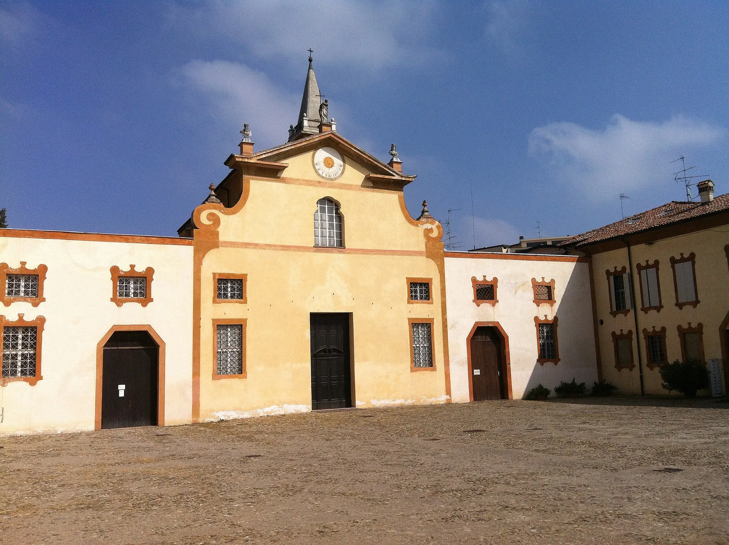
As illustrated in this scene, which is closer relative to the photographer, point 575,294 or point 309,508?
point 309,508

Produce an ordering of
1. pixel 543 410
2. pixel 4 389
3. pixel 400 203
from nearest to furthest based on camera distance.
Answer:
pixel 4 389 → pixel 543 410 → pixel 400 203

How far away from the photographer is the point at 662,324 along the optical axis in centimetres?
2295

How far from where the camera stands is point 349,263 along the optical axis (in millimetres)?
21688

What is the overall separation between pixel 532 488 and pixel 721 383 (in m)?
15.6

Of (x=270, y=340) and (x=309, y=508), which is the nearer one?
(x=309, y=508)

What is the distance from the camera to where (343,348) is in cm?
2152

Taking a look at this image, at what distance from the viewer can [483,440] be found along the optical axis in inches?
523

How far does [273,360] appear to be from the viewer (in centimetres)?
2000

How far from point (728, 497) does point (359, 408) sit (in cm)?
1451

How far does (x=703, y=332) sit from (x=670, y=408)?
4.39 m

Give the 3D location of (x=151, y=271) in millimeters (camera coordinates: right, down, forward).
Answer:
(-6423, -16, 18547)

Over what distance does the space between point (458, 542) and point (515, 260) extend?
19496mm

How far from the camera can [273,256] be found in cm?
2055

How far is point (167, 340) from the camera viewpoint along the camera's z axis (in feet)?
60.8

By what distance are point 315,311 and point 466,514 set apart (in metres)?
14.2

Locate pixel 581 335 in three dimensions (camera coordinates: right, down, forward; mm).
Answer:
(8931, 2576, 25406)

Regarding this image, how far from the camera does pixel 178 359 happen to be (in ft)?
61.2

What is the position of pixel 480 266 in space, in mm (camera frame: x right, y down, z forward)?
(4503, -228, 23875)

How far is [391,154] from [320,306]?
6860mm

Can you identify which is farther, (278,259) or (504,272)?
(504,272)

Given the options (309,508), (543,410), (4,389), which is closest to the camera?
(309,508)

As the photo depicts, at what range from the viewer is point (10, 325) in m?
16.7
